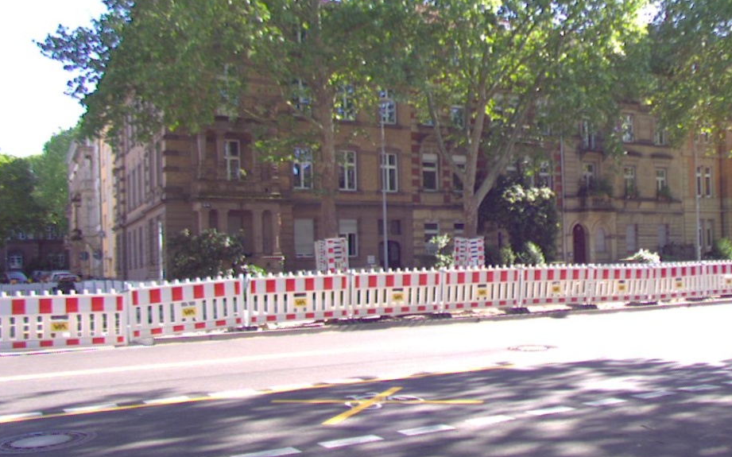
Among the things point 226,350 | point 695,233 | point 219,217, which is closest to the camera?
point 226,350

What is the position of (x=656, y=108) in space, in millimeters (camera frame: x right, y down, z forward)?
(18689, -7529, 49412)

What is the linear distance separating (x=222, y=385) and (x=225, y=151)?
30.5 m

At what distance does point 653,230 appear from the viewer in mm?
53179

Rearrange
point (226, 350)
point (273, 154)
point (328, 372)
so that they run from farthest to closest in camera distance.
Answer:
point (273, 154), point (226, 350), point (328, 372)

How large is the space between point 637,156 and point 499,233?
13849 mm

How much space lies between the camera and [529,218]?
45243 mm

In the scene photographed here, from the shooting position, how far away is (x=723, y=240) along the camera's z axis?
5614cm

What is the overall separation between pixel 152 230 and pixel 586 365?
108 feet

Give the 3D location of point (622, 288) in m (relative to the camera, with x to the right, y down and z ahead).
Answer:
(6.67, 1.53, 19.95)

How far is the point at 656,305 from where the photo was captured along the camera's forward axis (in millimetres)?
20767

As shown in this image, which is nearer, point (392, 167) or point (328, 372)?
point (328, 372)

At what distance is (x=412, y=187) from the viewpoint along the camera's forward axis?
44.9 meters

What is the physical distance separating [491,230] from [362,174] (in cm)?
845

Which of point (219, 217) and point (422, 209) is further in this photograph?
point (422, 209)

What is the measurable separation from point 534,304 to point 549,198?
92.9 feet

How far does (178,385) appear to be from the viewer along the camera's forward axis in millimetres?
9936

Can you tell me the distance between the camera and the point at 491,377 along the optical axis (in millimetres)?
9754

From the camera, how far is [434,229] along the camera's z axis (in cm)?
5152

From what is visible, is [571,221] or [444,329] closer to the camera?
[444,329]

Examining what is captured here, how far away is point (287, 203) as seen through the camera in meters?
40.3

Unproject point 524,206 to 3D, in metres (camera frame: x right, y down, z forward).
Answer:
(9.21, -1.27, 45.26)

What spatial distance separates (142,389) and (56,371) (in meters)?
2.60
